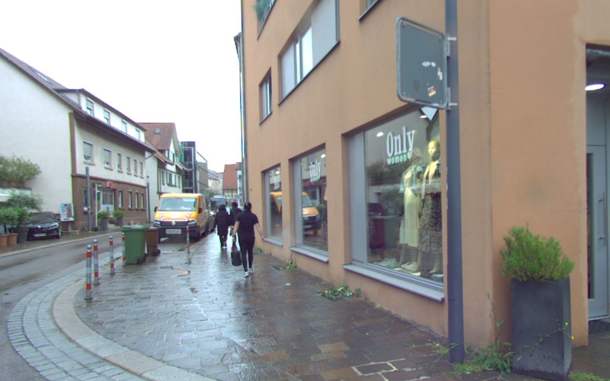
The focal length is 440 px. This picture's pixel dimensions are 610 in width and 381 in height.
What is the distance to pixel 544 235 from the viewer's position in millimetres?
3489

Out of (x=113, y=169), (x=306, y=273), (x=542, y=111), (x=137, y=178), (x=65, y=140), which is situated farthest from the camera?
(x=137, y=178)

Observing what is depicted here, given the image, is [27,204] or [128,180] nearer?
[27,204]

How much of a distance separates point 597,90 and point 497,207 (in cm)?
171

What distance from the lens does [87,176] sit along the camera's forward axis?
28.0 m

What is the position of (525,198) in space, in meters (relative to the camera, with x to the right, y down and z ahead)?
(2.00, 0.07, 3.88)

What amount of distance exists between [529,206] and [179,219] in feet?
58.6

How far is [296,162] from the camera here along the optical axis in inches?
437

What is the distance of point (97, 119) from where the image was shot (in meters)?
28.7

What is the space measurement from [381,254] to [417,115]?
7.77ft

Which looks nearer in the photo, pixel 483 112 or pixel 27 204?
pixel 483 112

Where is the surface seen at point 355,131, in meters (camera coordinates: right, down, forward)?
(0.86, -0.95, 7.36)

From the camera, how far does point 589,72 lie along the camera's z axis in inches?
165

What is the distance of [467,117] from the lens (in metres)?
4.05

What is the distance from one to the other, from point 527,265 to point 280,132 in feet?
30.2

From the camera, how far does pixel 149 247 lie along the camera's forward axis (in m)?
14.7

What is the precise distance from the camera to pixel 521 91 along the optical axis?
153 inches

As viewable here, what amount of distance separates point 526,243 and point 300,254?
7.24m

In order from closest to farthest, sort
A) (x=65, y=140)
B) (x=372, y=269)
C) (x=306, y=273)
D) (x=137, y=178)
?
1. (x=372, y=269)
2. (x=306, y=273)
3. (x=65, y=140)
4. (x=137, y=178)

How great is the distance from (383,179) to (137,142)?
1332 inches

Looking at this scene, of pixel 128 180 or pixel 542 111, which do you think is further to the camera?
pixel 128 180

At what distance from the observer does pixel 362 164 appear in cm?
708

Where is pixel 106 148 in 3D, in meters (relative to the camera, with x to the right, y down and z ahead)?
(-14.47, -2.96, 32.91)
